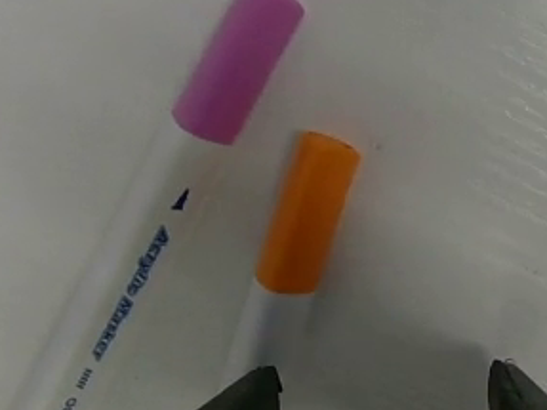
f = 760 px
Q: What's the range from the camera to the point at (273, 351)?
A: around 15.5 centimetres
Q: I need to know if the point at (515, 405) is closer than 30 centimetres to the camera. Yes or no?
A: yes
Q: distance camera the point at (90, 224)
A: around 16.2 centimetres
